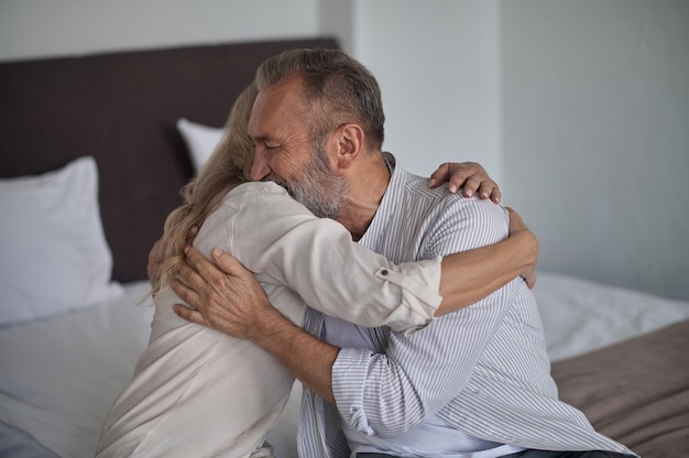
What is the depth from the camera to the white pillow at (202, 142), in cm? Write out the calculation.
Edge pixels: (197, 123), (197, 173)
Actual size across the line of sight ≈ 19.5 cm
Size in pixels = 173 - 123 = 50 px
Focal length ≈ 810 px
Depth = focal length × actual size / size in pixels = 810 × 19.5 / 50 = 315.9 cm
